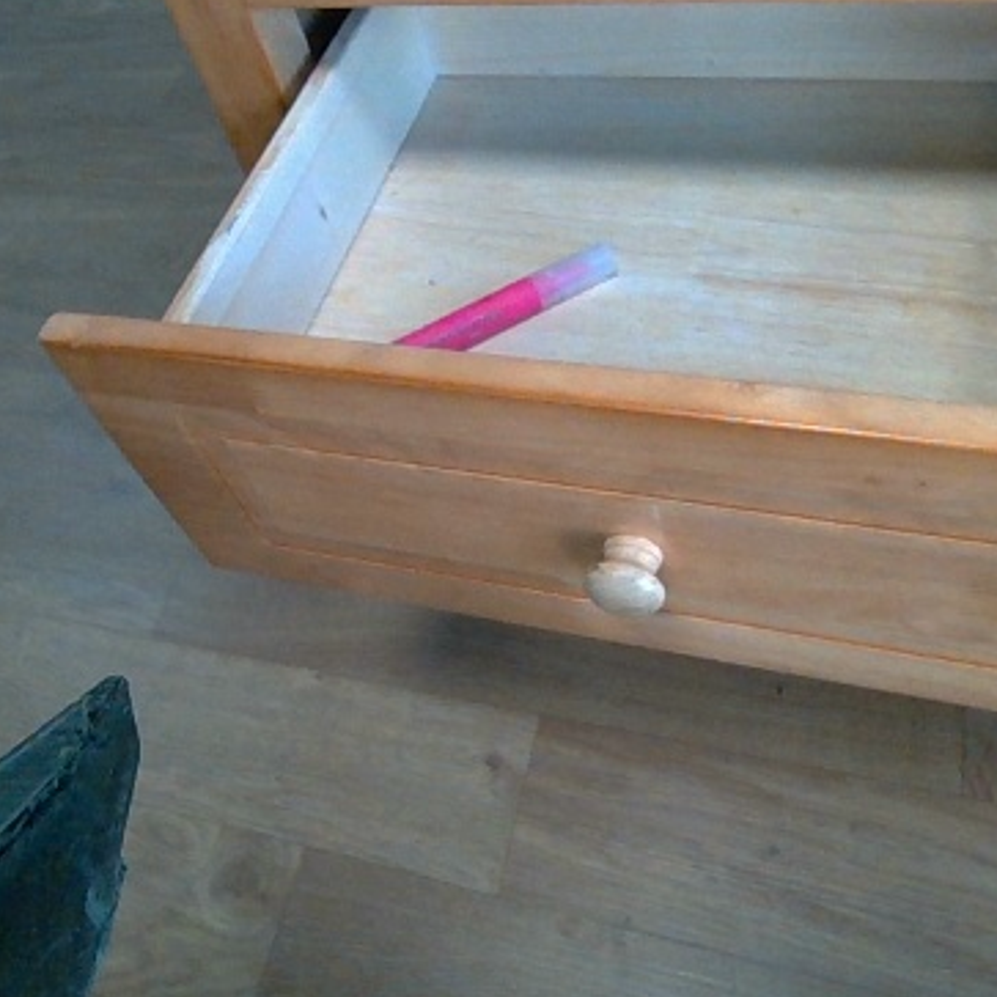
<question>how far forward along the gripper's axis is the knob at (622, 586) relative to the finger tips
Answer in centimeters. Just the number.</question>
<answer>18.8</answer>
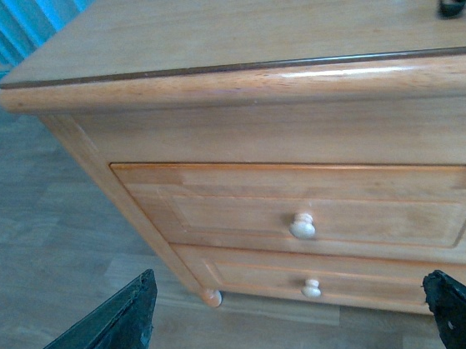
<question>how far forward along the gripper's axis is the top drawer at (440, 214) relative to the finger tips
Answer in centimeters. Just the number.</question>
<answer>16.6</answer>
